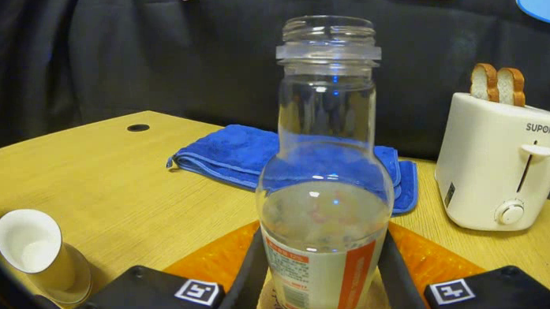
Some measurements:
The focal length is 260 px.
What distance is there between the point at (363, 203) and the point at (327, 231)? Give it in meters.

About 0.018 meters.

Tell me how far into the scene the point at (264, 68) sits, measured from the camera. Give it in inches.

Somewhere near 19.0 inches.

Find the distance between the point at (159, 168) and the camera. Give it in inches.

I'd estimate 15.1 inches.

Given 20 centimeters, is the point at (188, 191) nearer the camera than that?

no

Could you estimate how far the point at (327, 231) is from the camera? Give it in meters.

Roughly 0.087 meters.

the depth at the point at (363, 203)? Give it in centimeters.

8.8 centimeters, roughly.

